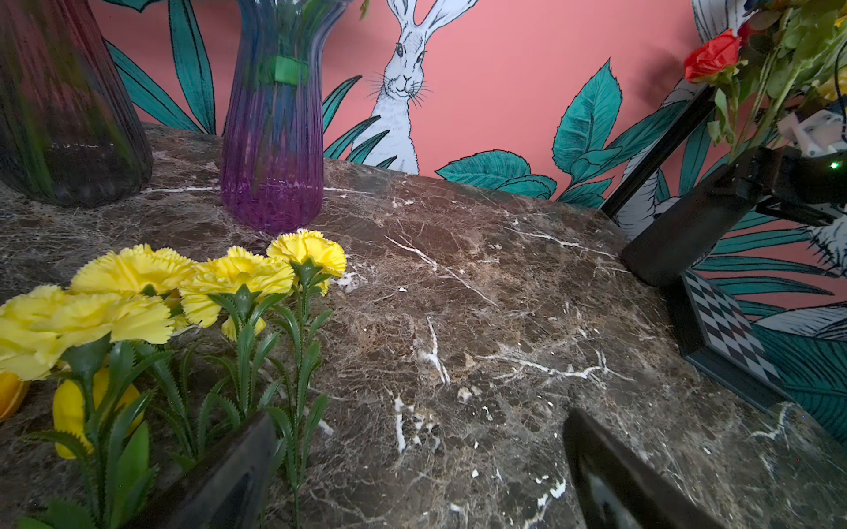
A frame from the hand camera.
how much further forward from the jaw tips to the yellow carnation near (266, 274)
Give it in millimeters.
135 millimeters
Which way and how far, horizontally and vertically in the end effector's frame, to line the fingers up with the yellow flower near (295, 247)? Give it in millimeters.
left: 104 millimeters, down: 22 millimeters
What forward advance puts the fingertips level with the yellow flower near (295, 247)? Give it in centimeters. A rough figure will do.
17 centimeters
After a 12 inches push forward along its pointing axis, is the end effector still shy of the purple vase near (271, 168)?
no
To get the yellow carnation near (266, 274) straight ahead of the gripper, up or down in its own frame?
down
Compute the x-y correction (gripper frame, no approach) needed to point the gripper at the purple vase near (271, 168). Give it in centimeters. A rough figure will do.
left: 14 centimeters, up: 3 centimeters
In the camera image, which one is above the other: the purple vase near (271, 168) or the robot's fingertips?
the purple vase near (271, 168)
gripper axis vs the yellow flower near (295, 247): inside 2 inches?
no
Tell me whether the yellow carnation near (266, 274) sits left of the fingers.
yes
